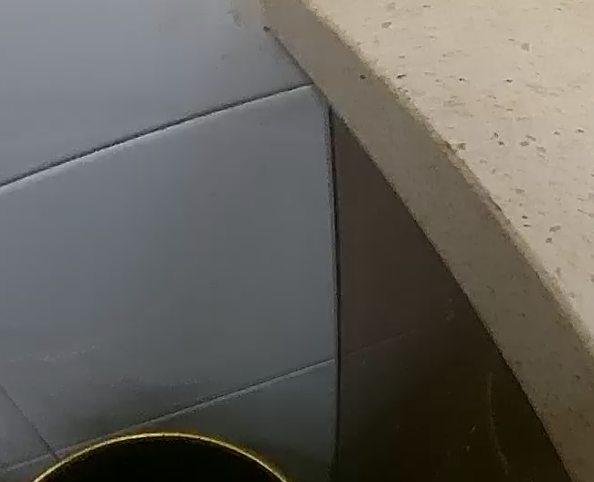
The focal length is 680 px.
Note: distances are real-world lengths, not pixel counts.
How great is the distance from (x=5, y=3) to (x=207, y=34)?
8.9 cm

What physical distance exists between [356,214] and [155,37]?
0.140 m

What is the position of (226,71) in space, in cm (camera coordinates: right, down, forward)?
(-3.0, -8.0, 31.4)

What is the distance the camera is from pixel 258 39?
308mm

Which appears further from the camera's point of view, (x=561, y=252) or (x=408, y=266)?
(x=408, y=266)

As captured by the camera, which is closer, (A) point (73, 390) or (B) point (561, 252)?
(B) point (561, 252)

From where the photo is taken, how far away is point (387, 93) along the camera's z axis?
8.19 inches

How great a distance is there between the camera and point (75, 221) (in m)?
0.338

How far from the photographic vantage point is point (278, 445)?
58.0cm

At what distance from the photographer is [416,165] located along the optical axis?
206 mm

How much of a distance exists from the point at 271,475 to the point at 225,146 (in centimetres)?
19.2

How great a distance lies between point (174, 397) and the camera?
0.478m

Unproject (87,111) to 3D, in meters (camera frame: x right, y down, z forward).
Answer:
(-0.092, -0.061, 0.299)

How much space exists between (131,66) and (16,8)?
0.058m

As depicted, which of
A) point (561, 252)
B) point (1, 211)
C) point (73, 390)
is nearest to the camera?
point (561, 252)

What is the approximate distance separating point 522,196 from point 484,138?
2.3cm

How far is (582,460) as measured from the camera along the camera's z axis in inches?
5.96

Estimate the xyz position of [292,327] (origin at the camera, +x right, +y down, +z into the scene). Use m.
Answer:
(-0.003, 0.059, 0.467)

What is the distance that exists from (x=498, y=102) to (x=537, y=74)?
0.076 feet

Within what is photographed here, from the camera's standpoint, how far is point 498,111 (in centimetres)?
19.4

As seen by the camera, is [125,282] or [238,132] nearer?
[238,132]

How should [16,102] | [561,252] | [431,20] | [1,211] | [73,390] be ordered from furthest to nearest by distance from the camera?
[73,390], [1,211], [16,102], [431,20], [561,252]

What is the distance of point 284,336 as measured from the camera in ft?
1.545
